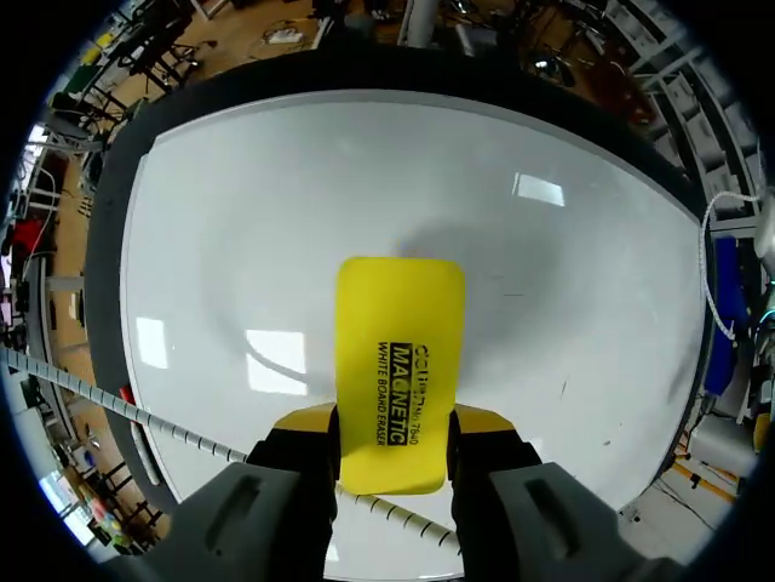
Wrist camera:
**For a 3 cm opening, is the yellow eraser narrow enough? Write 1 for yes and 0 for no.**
0

